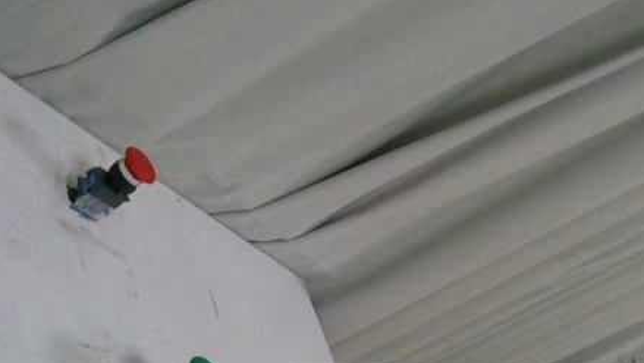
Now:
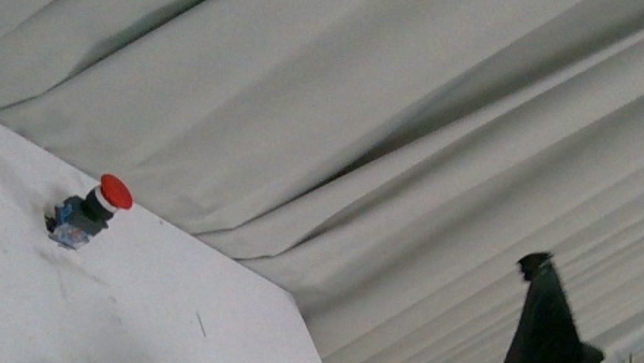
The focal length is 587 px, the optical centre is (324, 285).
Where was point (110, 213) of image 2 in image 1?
[133, 187]
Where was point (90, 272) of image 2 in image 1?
[108, 245]
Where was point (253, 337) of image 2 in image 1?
[264, 320]
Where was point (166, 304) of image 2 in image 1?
[181, 282]
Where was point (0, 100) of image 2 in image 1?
[27, 66]
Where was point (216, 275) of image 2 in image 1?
[230, 256]
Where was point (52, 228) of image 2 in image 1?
[73, 198]
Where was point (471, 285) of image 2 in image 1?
[482, 282]
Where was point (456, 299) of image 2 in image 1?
[466, 294]
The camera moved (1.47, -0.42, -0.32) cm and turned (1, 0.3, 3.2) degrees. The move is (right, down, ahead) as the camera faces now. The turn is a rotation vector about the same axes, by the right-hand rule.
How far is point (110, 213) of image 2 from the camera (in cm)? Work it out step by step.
Same point in image 1: (133, 187)
Lens distortion: small
Corrected for the turn = (133, 187) rotated by (-1, -0.3, -3.2) degrees = (125, 208)
Disparity in x = 125 - 110 = 15 px
Pixels from centre = 125 - 324 = -199 px
Depth = (focal length × move right - pixels from centre × move ahead) / disparity = (587 × 1.47 - (-199) × (-0.32)) / 15 = (862.89 - 63.68) / 15 = 799.21 / 15 = 53.3 cm
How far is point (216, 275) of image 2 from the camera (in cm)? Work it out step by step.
Same point in image 1: (230, 256)
Lens distortion: small
Corrected for the turn = (230, 256) rotated by (-1, -0.3, -3.2) degrees = (226, 272)
Disparity in x = 226 - 216 = 10 px
Pixels from centre = 226 - 324 = -98 px
Depth = (focal length × move right - pixels from centre × move ahead) / disparity = (587 × 1.47 - (-98) × (-0.32)) / 10 = (862.89 - 31.36) / 10 = 831.53 / 10 = 83.2 cm
